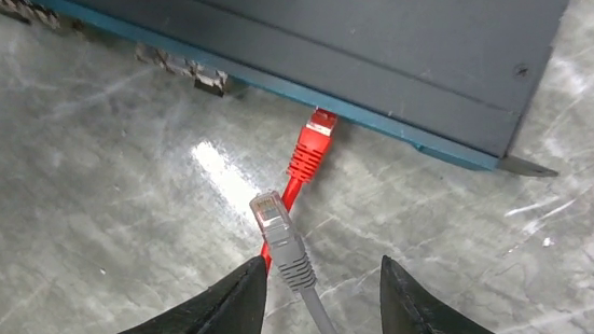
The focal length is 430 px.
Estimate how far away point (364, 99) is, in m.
0.153
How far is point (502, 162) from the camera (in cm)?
16.6
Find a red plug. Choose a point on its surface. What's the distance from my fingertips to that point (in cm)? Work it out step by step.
Where the fingertips would meet: at (320, 267), depth ≈ 14.9 cm
Red plug: at (314, 141), depth ≈ 17.7 cm
Forward = object depth - fingertip depth = 17.7 - 14.9 = 2.8 cm
Right of the fingertips ≈ -0.4 cm
Down from the fingertips ≈ -4.9 cm
Total distance = sqrt(forward^2 + right^2 + down^2) = sqrt(2.8^2 + (-0.4)^2 + (-4.9)^2) = 5.7 cm
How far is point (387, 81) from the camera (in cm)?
15.1
